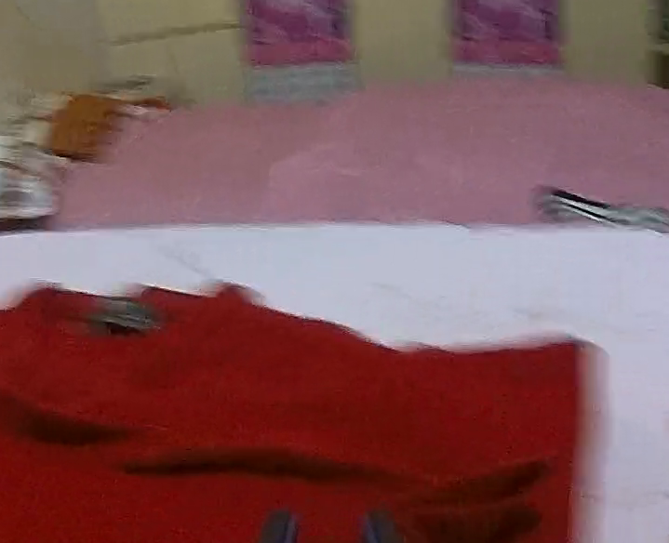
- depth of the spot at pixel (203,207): 4 feet
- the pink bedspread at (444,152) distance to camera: 4 feet
